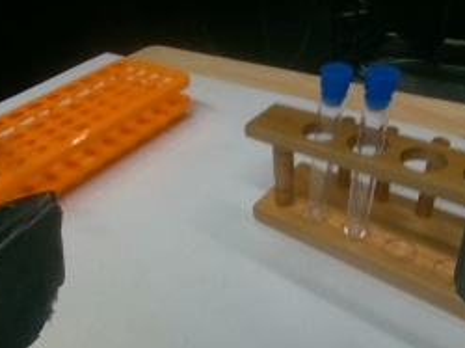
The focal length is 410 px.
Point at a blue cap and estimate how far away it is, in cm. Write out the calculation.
Position in the image: (337, 69)
Endpoints: (336, 62), (336, 105)
Size in pixels = 105 - 62 = 43 px
Physical size ≈ 2.3 cm
Depth = focal length · physical size / size in pixels = 410 · 2.3 / 43 = 21.9 cm
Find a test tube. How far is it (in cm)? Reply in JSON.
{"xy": [384, 75], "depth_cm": 20.2}
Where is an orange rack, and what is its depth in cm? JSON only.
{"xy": [56, 138], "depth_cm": 36.6}
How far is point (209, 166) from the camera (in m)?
0.38
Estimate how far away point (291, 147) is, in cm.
24.4
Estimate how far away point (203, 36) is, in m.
1.68
